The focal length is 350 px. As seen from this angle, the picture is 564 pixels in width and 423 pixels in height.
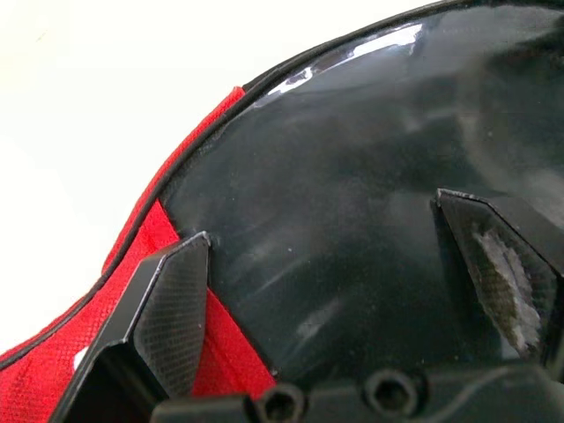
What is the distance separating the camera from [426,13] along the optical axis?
0.389ft

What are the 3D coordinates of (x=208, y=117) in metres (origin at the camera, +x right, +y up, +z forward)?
(-0.024, 0.032, 0.120)

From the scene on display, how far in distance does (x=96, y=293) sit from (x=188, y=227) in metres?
0.04

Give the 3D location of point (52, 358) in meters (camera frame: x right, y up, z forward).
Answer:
(-0.055, -0.036, 0.085)

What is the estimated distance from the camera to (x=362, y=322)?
0.09m

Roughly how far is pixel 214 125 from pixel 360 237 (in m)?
0.06

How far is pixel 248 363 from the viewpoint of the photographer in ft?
0.28

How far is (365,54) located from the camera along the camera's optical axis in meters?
0.12

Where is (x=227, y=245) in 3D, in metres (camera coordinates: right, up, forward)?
(-0.014, -0.010, 0.100)

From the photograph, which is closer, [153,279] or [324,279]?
[153,279]

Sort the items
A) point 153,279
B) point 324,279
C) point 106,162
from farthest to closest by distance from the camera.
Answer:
point 106,162
point 324,279
point 153,279

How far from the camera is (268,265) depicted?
0.10 m

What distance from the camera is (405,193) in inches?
3.89

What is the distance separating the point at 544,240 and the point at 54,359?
10.9 cm

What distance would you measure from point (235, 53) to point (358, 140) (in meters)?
0.07

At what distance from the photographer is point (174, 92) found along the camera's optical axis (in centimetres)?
14.0

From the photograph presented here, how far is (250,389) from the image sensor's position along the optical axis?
0.278 ft

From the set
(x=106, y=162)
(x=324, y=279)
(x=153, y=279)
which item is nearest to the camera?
(x=153, y=279)

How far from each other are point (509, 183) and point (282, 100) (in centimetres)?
7.2

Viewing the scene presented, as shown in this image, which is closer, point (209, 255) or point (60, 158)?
point (209, 255)

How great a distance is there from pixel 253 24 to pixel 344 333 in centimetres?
13.4

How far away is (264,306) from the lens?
0.09 metres

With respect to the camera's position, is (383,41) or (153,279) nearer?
(153,279)
